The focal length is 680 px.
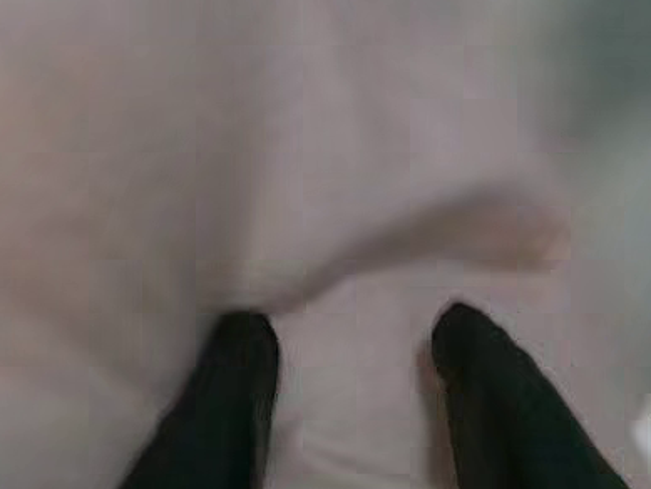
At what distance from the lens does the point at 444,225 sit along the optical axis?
0.11 metres

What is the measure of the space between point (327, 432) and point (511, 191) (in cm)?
5.5

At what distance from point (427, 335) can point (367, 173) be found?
2.8 cm

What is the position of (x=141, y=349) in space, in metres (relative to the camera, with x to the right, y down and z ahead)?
(-0.023, 0.013, 0.086)

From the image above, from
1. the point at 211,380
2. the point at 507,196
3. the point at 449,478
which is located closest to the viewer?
the point at 211,380

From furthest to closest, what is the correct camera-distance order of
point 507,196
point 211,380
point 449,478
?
point 507,196
point 449,478
point 211,380

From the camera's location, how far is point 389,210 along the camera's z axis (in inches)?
4.28

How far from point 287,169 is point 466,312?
0.03 meters

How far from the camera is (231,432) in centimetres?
7.3

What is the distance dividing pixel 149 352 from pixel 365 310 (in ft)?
0.12

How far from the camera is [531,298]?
0.12 m

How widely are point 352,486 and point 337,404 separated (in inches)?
0.46

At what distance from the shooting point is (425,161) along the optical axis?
0.11 metres

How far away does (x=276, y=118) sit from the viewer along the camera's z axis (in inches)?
3.99

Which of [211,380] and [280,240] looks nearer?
[211,380]

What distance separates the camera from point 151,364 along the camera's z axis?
0.283 ft

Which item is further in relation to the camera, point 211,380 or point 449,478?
point 449,478

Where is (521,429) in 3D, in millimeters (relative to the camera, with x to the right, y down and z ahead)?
(21, 20, 74)

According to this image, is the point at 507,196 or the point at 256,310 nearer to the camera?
the point at 256,310

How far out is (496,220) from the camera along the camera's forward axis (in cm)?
12.0

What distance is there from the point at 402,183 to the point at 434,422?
0.04m

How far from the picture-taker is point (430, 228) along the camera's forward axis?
113mm

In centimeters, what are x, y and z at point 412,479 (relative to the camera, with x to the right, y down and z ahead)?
(1.3, 3.4, 9.9)
